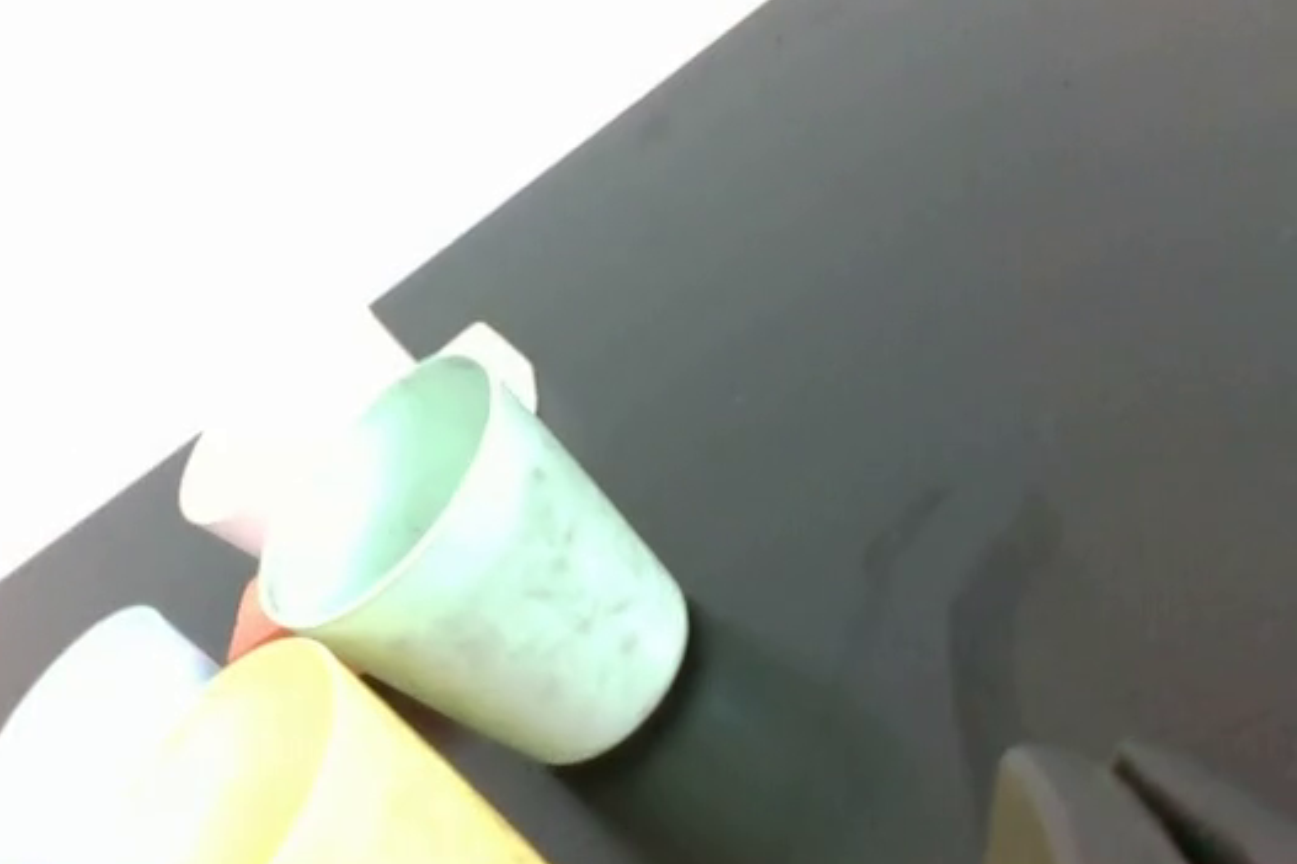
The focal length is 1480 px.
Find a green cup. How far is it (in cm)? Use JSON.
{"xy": [488, 562], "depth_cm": 32.2}
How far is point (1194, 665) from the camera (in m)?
0.271
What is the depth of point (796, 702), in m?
0.332
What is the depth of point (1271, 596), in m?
0.269
